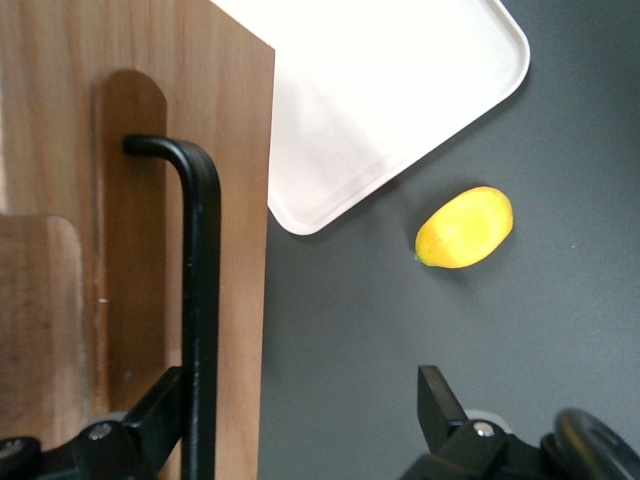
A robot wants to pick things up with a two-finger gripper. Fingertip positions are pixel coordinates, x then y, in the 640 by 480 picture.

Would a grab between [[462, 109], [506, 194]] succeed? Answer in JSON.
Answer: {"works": false, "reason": "finger_hits_object"}

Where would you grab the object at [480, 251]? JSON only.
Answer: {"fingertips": [[436, 195], [489, 263]]}

